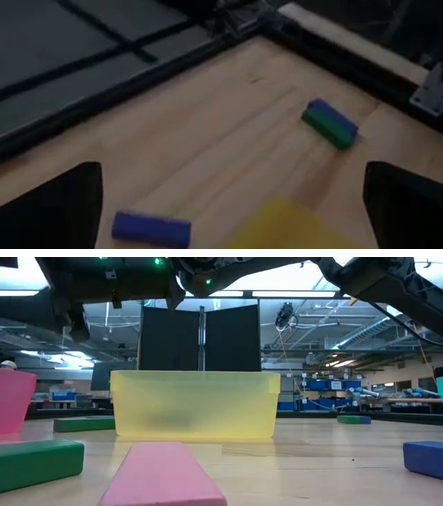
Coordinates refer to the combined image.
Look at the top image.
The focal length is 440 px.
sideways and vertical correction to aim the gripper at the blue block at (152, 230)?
left by 53 mm, down by 205 mm
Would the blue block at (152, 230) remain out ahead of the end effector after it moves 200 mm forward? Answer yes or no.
yes
